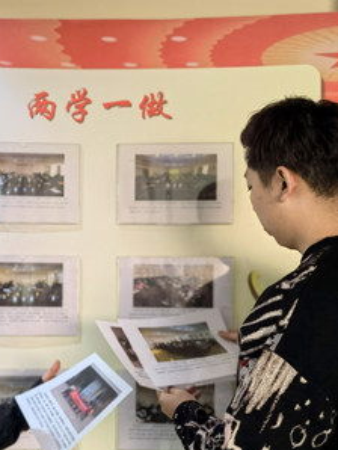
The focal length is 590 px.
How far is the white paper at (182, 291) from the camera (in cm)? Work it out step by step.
Edges: (119, 291), (232, 291)
Physical size ≈ 29.6 cm
Size in the image = 232 - 119 = 113 px
Depth = focal length * physical size / size in the image = 590 * 29.6 / 113 = 154.5 cm
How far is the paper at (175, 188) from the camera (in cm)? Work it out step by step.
Edges: (116, 183), (233, 183)
Physical size ≈ 30.4 cm
Size in the image = 233 - 116 = 117 px
Depth = focal length * physical size / size in the image = 590 * 30.4 / 117 = 153.3 cm
